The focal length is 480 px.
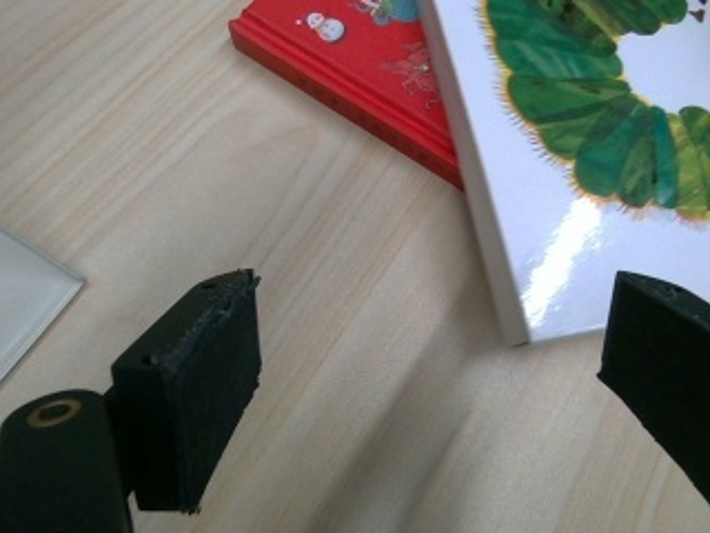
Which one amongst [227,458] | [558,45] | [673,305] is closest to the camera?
[673,305]

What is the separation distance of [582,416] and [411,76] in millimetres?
124

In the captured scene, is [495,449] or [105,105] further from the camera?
[105,105]

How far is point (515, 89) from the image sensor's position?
150mm

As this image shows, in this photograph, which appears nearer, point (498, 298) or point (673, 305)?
point (673, 305)

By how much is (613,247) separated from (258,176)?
112 mm

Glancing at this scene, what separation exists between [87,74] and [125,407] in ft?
0.458

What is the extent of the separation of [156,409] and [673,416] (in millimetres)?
80

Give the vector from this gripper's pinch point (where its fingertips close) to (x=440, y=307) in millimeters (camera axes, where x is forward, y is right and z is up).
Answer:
(38, 9, -5)

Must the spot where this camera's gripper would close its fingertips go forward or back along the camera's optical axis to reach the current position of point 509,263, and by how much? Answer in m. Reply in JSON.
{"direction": "forward", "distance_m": 0.024}

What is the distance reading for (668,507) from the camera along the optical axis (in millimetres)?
138

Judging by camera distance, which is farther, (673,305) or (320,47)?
(320,47)

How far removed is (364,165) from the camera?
6.41 inches

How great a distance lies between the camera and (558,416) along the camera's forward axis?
14.4 centimetres

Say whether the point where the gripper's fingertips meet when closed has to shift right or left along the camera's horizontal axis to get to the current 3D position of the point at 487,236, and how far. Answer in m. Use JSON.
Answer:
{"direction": "right", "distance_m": 0.023}

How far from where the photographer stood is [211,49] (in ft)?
0.561

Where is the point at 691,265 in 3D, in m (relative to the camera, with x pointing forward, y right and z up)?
(0.137, 0.101, 0.000)

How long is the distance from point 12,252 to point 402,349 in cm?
11.5

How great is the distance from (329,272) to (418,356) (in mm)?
38

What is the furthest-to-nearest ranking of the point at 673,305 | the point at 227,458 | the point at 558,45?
1. the point at 558,45
2. the point at 227,458
3. the point at 673,305

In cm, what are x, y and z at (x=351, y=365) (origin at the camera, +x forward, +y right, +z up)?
(14.3, -0.1, -2.9)

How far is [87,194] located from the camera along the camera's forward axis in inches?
5.98

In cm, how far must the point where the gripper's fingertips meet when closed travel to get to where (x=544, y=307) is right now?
4.1

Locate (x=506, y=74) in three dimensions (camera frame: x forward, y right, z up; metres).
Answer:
(0.151, 0.049, 0.062)

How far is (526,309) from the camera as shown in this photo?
132 mm

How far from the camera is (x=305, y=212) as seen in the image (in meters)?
0.156

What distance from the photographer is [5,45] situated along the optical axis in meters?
0.164
